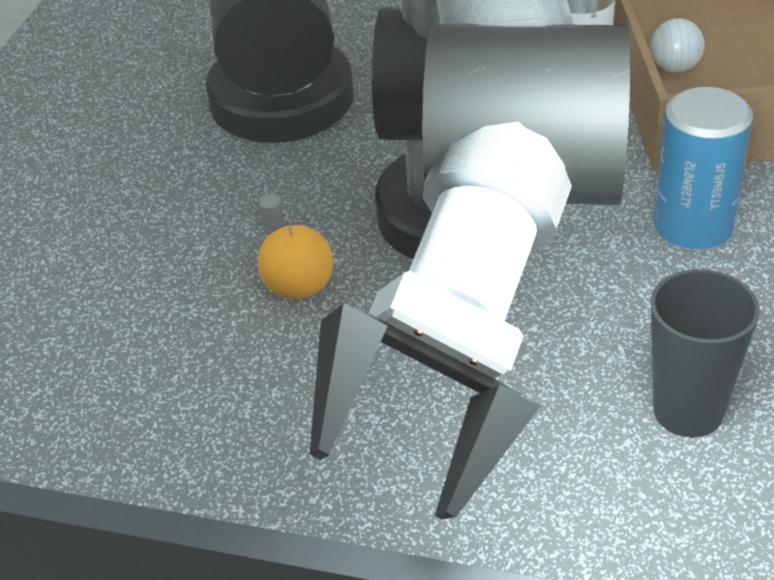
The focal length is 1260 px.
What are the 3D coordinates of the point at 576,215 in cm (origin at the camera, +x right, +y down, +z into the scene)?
(16.2, -6.4, 108.0)

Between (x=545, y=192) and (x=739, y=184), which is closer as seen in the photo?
(x=545, y=192)

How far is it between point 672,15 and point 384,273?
477mm

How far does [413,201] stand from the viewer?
1051 millimetres

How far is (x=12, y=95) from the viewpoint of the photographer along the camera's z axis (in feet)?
4.165

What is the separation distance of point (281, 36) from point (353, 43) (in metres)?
0.199

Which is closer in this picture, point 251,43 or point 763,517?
point 763,517

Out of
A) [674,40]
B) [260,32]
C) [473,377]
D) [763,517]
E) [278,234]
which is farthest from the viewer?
[674,40]

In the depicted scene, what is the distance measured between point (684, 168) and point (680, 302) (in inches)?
5.93

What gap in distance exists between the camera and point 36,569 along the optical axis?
0.750 meters

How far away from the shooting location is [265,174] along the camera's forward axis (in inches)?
45.20

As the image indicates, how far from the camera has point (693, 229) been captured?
40.05 inches

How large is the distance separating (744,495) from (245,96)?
0.593 metres

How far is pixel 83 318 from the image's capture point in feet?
3.353

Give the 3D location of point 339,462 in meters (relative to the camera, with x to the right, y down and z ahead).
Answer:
(-0.034, 0.123, 0.896)

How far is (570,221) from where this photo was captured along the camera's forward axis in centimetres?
107.4

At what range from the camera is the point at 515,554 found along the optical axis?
83.0 centimetres
